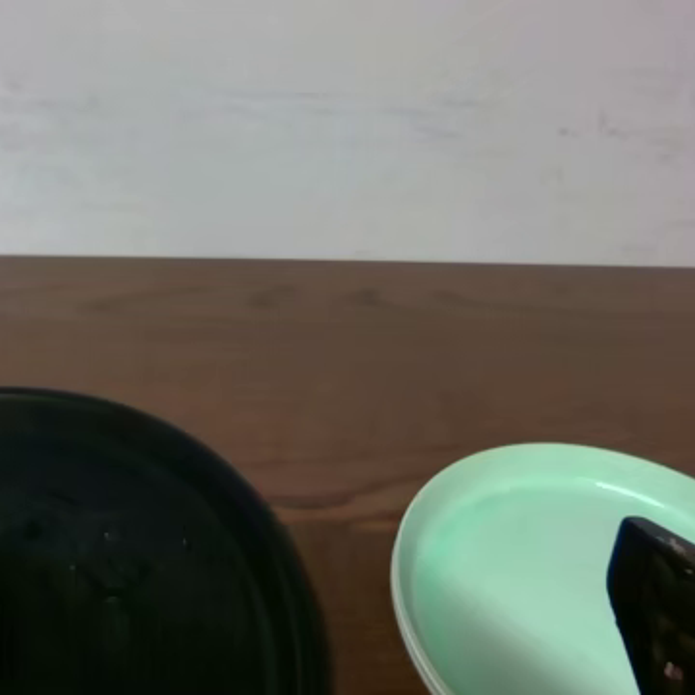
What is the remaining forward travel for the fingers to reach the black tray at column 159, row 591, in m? roughly 0.137 m
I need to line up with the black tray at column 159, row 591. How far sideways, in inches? 2.3 in left
